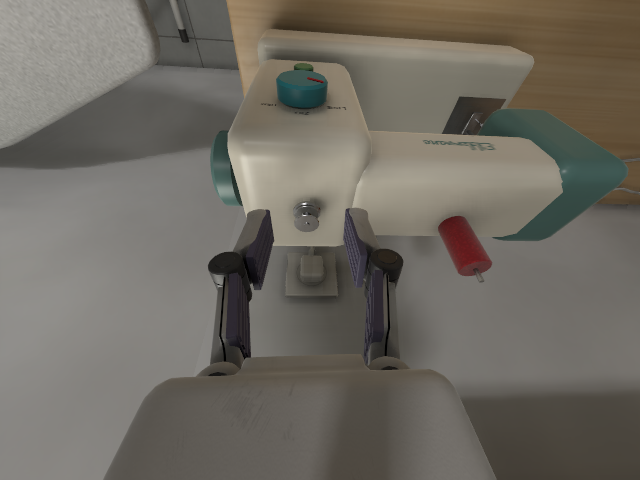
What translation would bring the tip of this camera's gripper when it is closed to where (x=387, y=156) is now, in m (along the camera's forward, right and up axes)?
(0.042, 0.060, 0.064)

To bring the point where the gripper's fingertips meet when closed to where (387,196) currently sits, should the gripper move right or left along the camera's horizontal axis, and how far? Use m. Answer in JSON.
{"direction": "right", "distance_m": 0.064}

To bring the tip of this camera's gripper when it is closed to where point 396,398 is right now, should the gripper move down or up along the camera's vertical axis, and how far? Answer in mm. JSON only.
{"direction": "down", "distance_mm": 35}

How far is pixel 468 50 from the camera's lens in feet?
0.889

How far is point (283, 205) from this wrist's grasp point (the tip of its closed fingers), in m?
0.069

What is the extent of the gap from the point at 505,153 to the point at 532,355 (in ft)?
1.022

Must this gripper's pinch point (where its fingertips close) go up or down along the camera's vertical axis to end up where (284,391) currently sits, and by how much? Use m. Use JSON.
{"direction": "down", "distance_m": 0.034}

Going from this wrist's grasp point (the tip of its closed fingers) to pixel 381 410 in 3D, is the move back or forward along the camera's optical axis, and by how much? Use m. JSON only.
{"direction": "back", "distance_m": 0.090}

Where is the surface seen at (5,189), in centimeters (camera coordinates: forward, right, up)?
(47.1, -65.5, 10.5)

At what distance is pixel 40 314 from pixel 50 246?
0.450 ft

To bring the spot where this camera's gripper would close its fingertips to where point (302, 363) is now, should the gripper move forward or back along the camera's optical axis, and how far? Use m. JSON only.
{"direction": "back", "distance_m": 0.078}

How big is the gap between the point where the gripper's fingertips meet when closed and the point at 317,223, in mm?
53

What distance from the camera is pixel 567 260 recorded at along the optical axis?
439 mm

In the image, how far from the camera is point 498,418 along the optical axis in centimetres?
27.6

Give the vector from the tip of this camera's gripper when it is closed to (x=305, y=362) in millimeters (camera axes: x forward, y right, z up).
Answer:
(-78, 3, -33)

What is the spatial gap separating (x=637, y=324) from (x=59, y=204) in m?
1.057

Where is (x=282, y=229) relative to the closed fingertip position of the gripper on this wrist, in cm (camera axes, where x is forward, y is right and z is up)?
(8.2, -2.9, 0.8)

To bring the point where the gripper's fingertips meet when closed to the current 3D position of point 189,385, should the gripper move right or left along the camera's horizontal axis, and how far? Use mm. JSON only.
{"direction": "left", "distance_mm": 22}

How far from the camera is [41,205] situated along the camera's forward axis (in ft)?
1.474

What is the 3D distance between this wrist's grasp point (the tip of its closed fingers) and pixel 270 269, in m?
0.269
